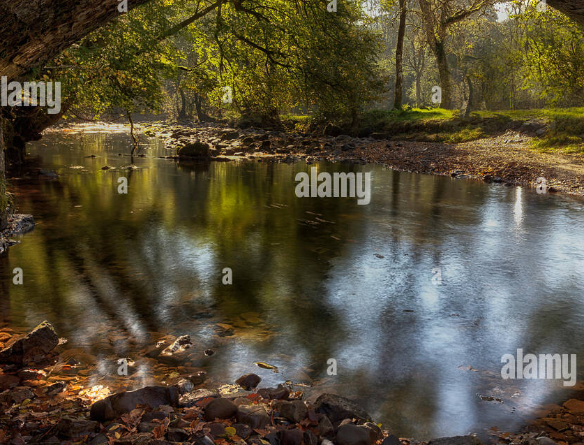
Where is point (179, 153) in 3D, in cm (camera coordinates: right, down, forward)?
(-538, -335, 2588)

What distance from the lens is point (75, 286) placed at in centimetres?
717

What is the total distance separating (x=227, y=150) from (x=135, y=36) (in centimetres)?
1319

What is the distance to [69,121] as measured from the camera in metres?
55.8

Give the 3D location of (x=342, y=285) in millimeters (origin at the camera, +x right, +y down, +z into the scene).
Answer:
(714, 879, 7312)

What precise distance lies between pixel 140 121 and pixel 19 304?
70.9 meters

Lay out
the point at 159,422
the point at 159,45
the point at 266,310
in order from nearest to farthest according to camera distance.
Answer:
the point at 159,422
the point at 266,310
the point at 159,45

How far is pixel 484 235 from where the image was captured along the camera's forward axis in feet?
33.5

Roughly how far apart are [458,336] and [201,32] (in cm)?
1915

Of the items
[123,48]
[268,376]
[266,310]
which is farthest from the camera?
[123,48]

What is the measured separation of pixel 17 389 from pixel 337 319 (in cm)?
323

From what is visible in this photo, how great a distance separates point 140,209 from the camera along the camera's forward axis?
12.7 m

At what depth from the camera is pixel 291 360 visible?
5.09 m

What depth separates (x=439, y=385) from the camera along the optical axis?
14.8 ft

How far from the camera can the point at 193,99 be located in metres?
63.2

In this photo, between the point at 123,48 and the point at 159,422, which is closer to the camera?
the point at 159,422

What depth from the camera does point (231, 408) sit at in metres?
3.77

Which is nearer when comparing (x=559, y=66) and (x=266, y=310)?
(x=266, y=310)

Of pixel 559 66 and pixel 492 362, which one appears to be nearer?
pixel 492 362

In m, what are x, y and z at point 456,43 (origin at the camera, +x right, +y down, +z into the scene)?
(16.38, -17.73, 50.78)

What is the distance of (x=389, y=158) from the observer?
79.6ft

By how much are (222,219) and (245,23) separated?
29.2 ft

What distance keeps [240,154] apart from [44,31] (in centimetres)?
2201
